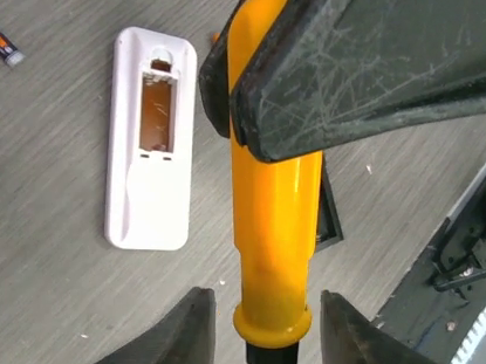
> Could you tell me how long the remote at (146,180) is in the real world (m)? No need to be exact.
0.13
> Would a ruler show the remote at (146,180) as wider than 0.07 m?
No.
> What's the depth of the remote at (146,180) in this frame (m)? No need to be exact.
0.27
